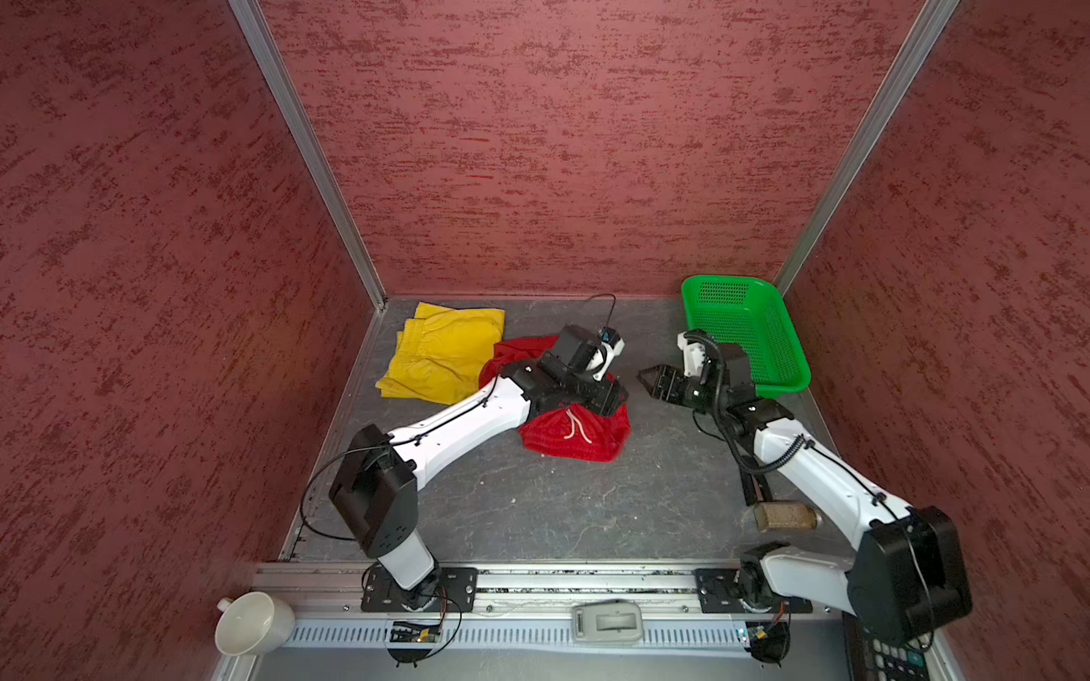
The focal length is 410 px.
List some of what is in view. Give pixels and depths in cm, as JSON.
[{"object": "small wooden block", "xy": [768, 515], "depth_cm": 80.0}, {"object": "white slotted cable duct", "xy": [687, 630], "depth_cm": 72.1}]
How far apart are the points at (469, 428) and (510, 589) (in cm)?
44.6
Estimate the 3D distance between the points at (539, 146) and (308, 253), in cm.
57.1
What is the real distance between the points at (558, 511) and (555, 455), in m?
0.115
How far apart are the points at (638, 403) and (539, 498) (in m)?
0.329
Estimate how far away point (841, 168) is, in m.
0.936
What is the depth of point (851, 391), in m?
0.938
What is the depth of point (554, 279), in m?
1.209
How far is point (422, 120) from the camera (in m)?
0.867
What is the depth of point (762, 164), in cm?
95.0
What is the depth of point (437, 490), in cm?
87.2
